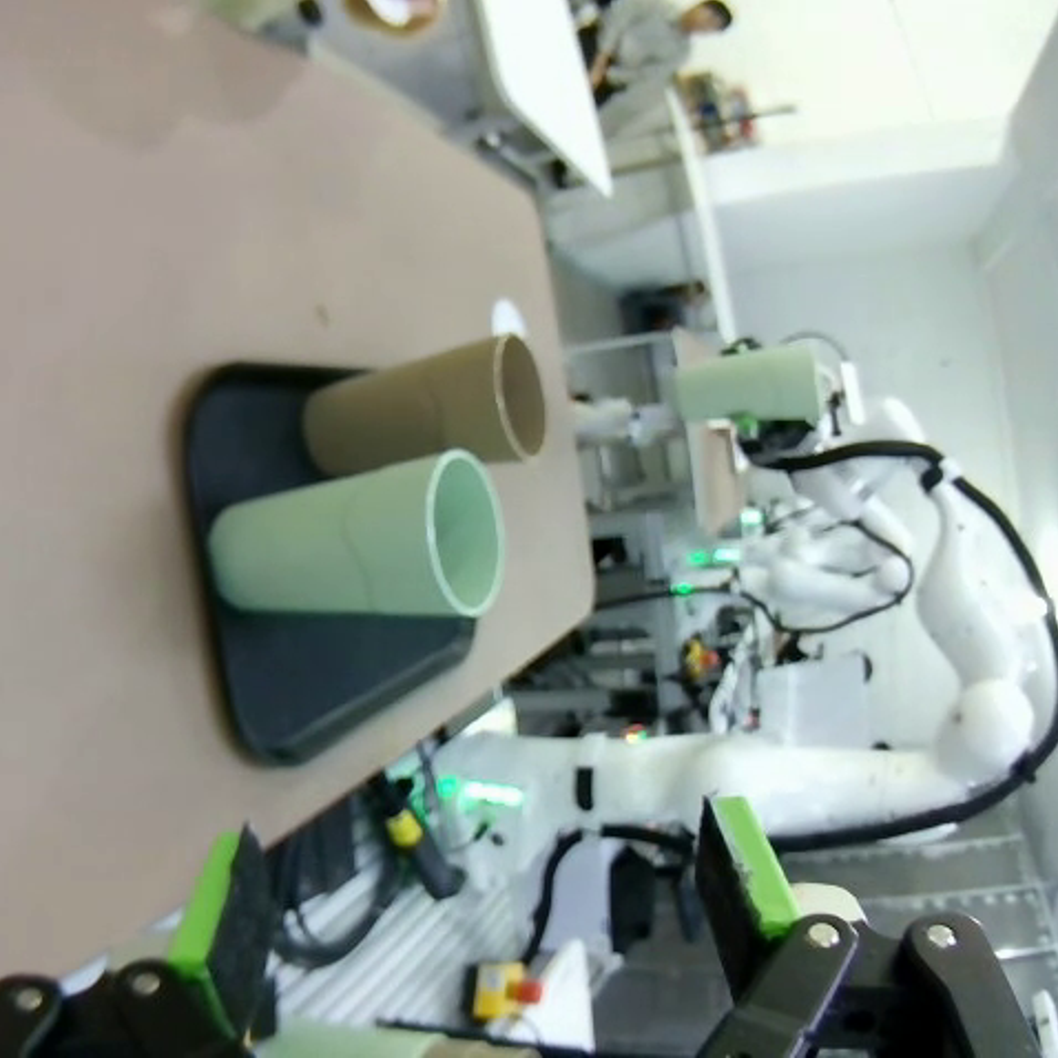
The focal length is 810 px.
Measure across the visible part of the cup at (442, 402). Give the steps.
Actual size ≈ 16.6 cm
Endpoints: (304, 415), (540, 394)
Apparent size = sqrt((540 - 304)^2 + (415 - 394)^2) = 237 px
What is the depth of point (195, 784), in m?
0.45
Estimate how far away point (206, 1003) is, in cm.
9.7
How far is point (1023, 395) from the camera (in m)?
3.51
